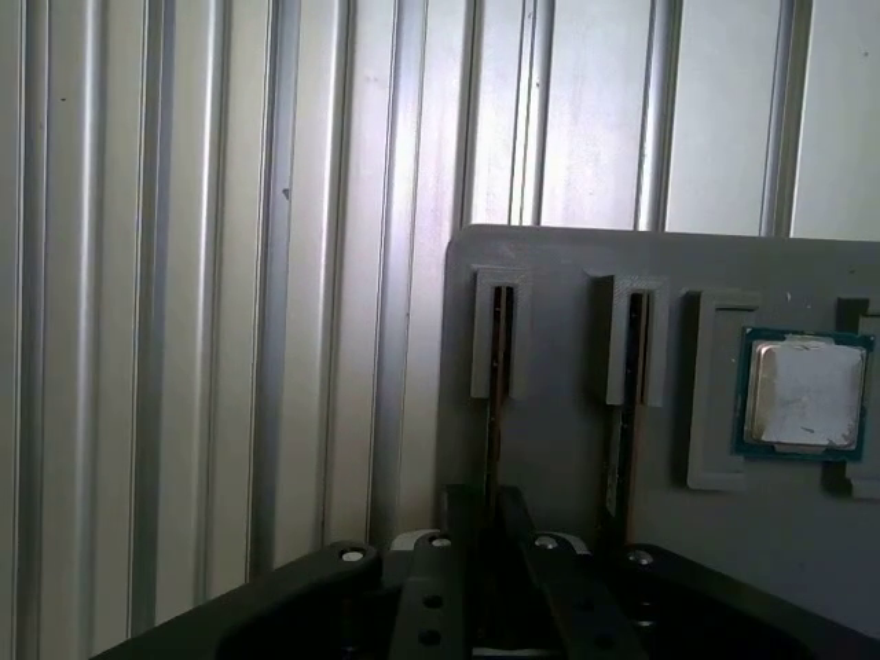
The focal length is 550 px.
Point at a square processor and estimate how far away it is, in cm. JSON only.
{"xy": [802, 378], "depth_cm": 15.0}
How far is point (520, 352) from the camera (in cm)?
15.9
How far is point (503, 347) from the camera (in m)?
0.157
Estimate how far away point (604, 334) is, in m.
0.154
